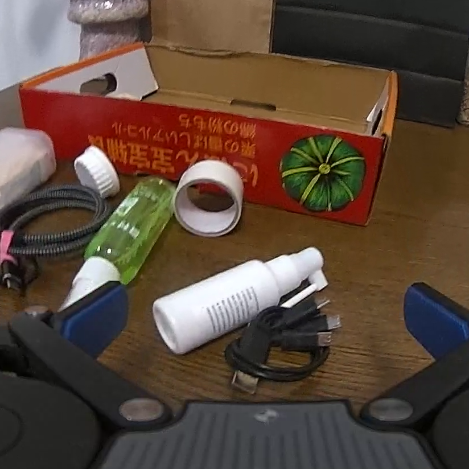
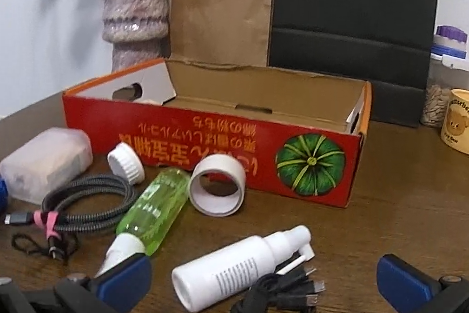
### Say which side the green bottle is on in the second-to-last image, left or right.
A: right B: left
B

